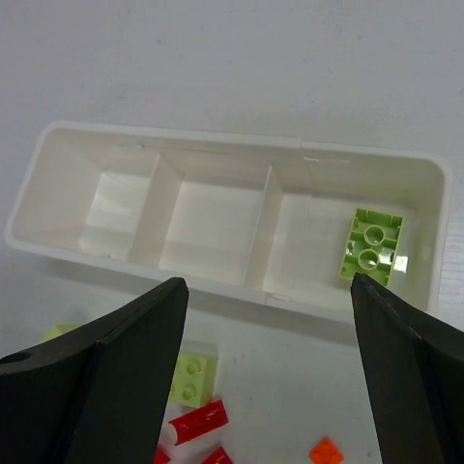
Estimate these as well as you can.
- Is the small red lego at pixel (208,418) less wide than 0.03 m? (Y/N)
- Y.
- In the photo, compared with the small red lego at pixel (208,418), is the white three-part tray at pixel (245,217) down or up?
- Up.
